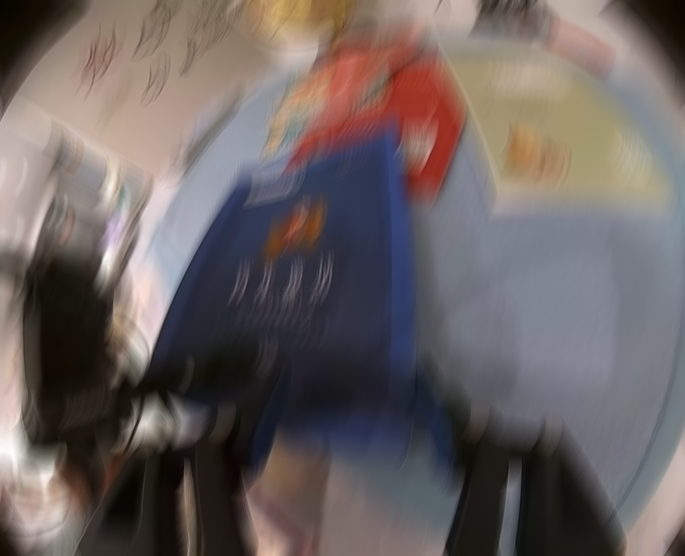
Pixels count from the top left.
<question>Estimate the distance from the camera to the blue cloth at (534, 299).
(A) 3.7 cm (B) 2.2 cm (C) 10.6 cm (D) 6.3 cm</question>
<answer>(C) 10.6 cm</answer>
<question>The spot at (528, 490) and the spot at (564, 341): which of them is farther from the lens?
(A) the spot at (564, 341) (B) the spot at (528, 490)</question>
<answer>(A) the spot at (564, 341)</answer>
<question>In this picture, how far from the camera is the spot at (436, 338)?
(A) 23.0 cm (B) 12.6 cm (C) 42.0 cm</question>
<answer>(B) 12.6 cm</answer>
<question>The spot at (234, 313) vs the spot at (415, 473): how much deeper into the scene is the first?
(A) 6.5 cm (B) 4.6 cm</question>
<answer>(B) 4.6 cm</answer>
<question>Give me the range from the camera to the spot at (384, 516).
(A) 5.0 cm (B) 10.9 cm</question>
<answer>(B) 10.9 cm</answer>
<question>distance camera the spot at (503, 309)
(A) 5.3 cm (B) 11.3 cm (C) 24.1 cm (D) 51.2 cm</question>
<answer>(B) 11.3 cm</answer>
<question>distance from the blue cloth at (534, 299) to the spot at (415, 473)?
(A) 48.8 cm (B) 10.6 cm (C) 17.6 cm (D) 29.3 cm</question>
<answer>(B) 10.6 cm</answer>
